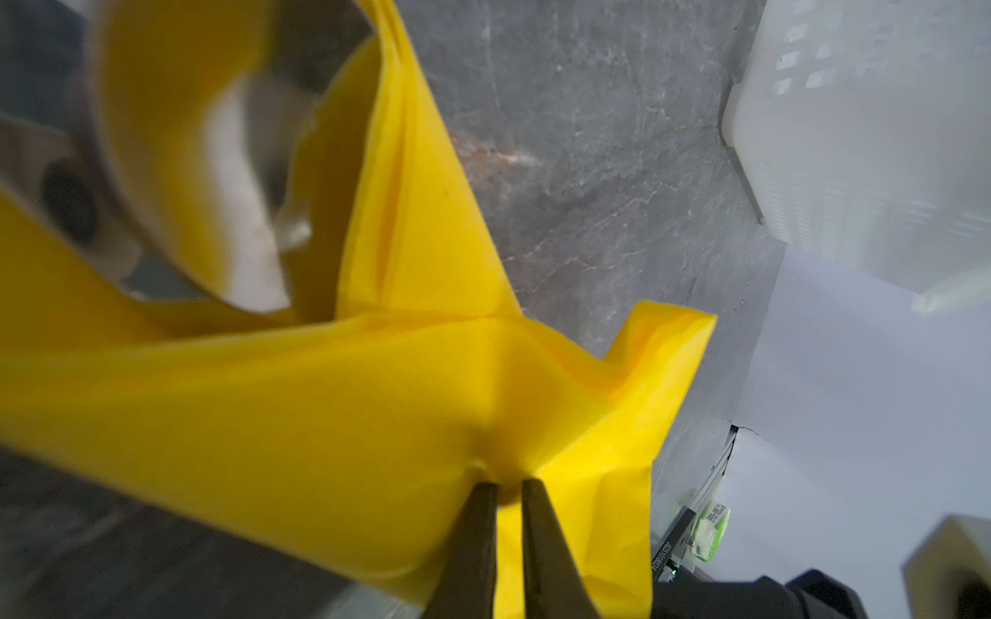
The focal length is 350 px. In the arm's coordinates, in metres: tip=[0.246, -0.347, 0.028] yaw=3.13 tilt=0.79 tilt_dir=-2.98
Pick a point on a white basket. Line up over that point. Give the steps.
White basket: pixel (858, 114)
Spot straight below the gripper: (466, 477)
Gap right in the image: about 0.147 m
Gap up in the image: about 0.099 m
Image right, in the arm's axes = (cos(yaw), sin(yaw)) = (cos(3.13), sin(3.13)) = (-1.000, 0.012)
Image up, in the arm's axes = (-sin(yaw), cos(yaw)) = (-0.012, -1.000)
Move = gap right * image right + gap up * image up = 0.147 * (-1.000, 0.012) + 0.099 * (-0.012, -1.000) = (-0.148, -0.097) m
Target = tip + move = (0.246, -0.347) + (-0.148, -0.097) = (0.098, -0.444) m
Distance to move = sqrt((-0.148)^2 + (-0.097)^2) = 0.177 m
Lined up to begin with (within 0.02 m)? 0.177 >= 0.02, so no
